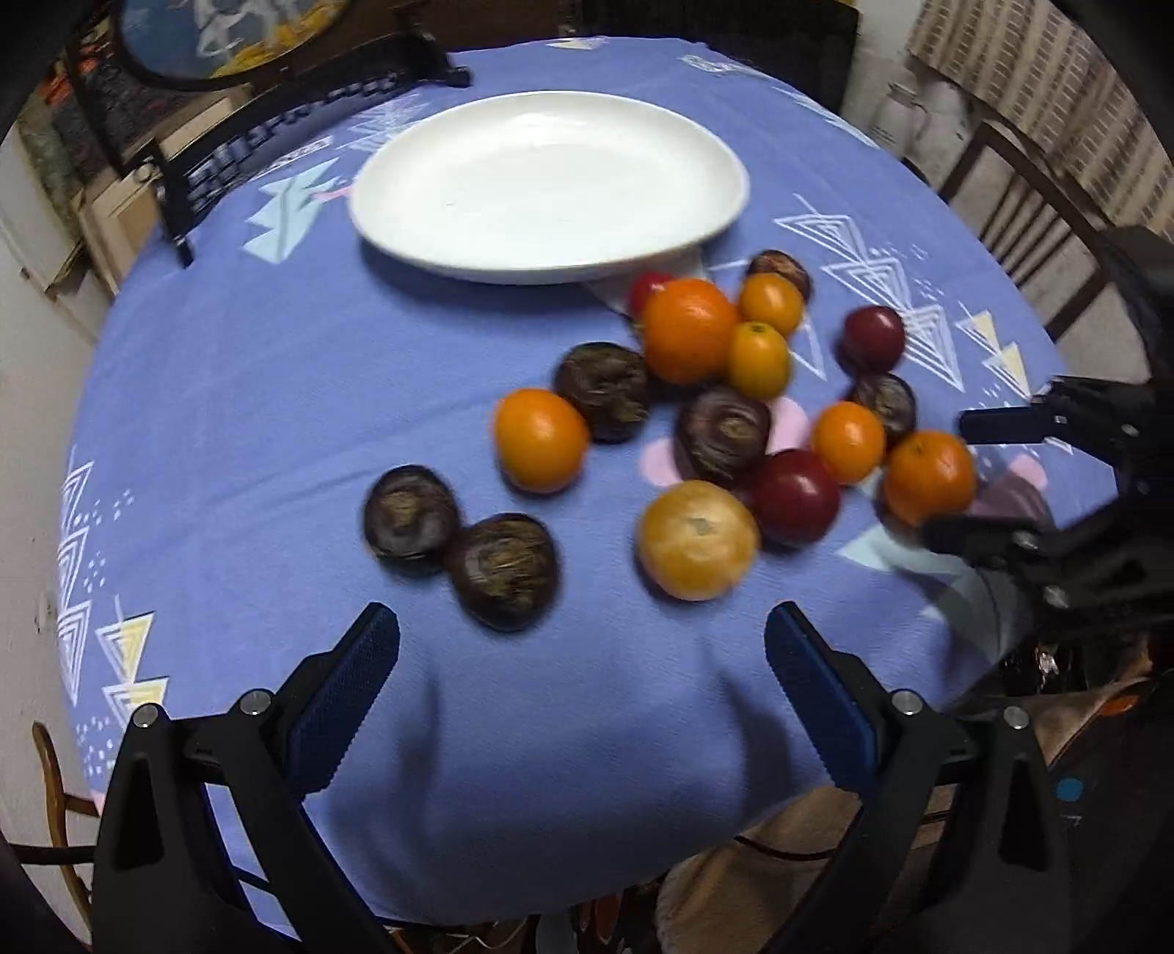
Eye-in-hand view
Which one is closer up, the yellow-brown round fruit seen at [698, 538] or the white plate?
It looks like the yellow-brown round fruit is nearer.
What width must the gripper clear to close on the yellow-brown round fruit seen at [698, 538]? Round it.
Roughly 4cm.
